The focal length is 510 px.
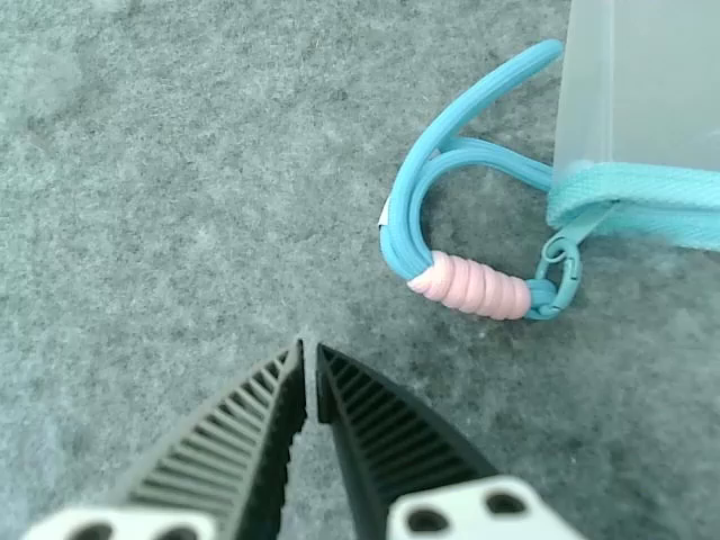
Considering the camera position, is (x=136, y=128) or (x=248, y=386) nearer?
(x=248, y=386)

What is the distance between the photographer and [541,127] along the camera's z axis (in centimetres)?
15.8

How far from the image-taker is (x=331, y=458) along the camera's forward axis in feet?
0.46

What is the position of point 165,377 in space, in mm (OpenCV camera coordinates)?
(-60, 31, 157)

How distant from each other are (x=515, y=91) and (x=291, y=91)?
7.5 cm

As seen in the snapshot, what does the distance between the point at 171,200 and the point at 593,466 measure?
0.15m

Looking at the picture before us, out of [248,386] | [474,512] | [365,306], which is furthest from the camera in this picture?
[365,306]

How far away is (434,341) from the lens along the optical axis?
147 millimetres

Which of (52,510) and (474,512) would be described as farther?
(52,510)

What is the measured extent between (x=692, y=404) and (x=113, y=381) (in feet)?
0.54

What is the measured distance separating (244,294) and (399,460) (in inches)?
3.45

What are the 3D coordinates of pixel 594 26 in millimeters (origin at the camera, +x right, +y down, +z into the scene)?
(75, -80, 163)

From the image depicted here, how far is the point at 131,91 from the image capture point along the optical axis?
18.9cm

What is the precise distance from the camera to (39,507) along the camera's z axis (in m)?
0.15

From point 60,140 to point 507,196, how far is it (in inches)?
6.38

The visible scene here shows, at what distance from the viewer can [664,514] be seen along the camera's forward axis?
0.13 metres

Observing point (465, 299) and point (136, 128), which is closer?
point (465, 299)

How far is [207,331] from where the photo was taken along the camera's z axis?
0.16m

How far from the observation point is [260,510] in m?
0.08

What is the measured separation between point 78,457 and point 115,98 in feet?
0.41

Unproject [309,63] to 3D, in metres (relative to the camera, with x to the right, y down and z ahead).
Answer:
(-0.018, -0.074, 0.178)

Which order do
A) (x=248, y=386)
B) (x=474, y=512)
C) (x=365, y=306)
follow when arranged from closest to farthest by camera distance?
(x=474, y=512), (x=248, y=386), (x=365, y=306)

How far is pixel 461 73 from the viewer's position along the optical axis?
16.8 centimetres
